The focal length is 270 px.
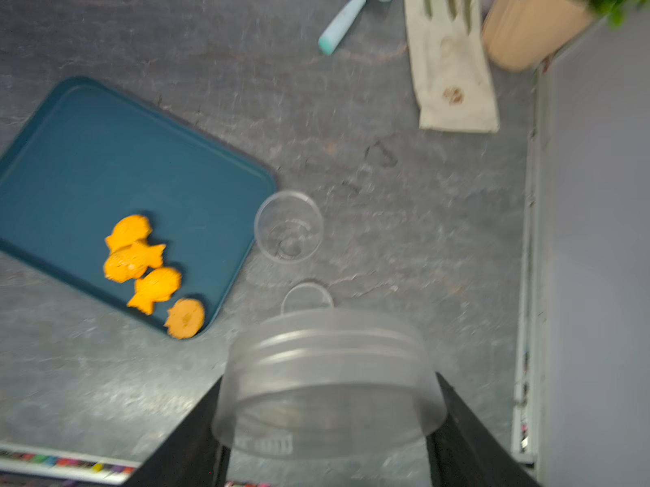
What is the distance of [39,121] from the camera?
1.134 ft

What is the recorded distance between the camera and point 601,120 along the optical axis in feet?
1.250

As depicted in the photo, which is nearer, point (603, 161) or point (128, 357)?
point (128, 357)

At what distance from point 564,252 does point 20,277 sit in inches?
28.20

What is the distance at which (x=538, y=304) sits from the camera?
1.320ft

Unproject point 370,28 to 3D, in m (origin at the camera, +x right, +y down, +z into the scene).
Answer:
(0.073, -0.321, 0.428)

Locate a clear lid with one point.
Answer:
(327, 350)

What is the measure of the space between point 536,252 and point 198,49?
1.882 feet

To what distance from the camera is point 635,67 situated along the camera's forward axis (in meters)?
0.349

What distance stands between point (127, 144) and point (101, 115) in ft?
0.169

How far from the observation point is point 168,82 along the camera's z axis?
0.377 m

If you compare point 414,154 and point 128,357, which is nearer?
point 128,357

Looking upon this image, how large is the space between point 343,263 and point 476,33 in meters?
0.412

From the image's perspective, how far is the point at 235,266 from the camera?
0.350 meters

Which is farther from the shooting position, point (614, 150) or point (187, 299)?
point (614, 150)

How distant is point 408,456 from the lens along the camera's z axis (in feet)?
1.146

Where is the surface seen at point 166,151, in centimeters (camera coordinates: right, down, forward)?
(-20.9, -11.4, 36.0)

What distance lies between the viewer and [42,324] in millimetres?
320
